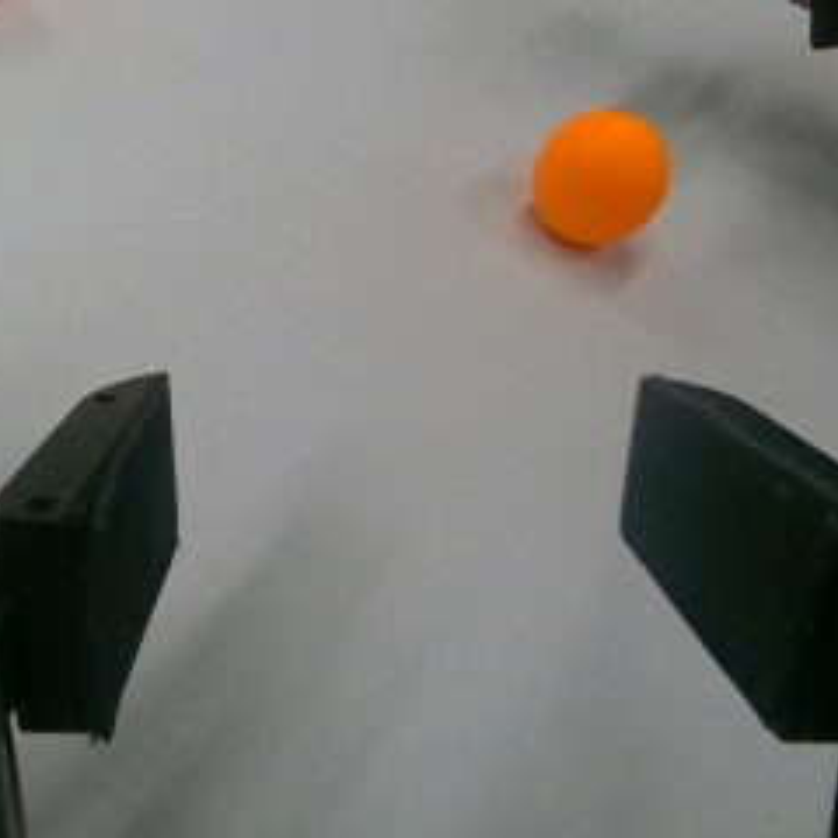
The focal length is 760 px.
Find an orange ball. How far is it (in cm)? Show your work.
Pixel: (598, 183)
Opposite edges: (535, 178), (668, 178)
Span in the image = 668 - 535 = 133 px
Real span ≈ 3.7 cm
Distance = focal length × real span / span in the image = 760 × 3.7 / 133 = 21.1 cm
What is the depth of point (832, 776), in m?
0.15
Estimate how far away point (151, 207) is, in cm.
20.5
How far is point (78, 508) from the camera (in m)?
0.07
